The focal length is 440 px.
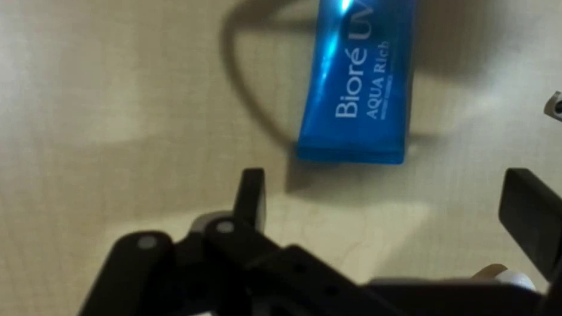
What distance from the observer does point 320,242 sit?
0.767 ft

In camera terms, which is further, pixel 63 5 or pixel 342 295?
pixel 63 5

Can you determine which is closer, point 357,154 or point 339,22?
point 339,22

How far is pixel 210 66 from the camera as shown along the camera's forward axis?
0.202 m

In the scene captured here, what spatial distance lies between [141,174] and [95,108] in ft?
0.118

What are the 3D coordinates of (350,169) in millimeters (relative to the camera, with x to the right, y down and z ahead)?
(36, 6, 227)

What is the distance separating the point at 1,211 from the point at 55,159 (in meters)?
0.033

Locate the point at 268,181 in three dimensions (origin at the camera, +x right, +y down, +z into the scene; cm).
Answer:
(-0.6, 1.2, 22.0)

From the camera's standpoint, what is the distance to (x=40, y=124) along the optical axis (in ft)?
0.644

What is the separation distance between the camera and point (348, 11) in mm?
186

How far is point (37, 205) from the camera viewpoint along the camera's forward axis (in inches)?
8.05

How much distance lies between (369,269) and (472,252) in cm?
6.3

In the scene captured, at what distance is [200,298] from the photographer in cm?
11.7

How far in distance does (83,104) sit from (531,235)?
0.184 m

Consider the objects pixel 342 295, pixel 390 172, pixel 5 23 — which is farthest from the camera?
pixel 390 172

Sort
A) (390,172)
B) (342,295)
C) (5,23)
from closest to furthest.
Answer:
(342,295) < (5,23) < (390,172)

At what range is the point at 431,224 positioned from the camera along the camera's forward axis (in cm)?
24.2

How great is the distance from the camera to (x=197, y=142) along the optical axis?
0.210 m

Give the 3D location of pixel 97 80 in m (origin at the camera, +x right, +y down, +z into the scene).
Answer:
(-0.080, -0.034, 0.196)

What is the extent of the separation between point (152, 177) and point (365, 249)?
11.7cm

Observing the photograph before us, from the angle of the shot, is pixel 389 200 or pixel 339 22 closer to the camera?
pixel 339 22

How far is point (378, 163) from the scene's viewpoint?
0.215 meters

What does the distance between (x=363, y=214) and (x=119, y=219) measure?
12.2 centimetres
